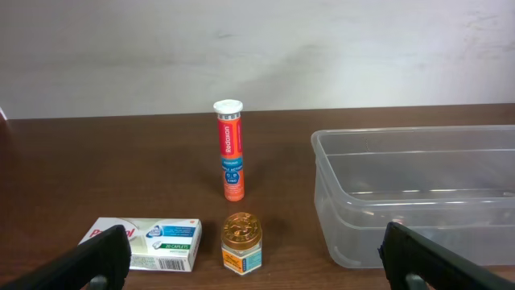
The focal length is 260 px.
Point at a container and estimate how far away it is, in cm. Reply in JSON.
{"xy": [228, 107], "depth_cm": 29.0}
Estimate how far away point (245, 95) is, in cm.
60.9
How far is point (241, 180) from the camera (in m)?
0.347
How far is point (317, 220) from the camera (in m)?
0.324
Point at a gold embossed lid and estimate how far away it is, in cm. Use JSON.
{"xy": [242, 234], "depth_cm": 24.5}
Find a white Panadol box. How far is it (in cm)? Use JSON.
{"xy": [163, 238], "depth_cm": 26.6}
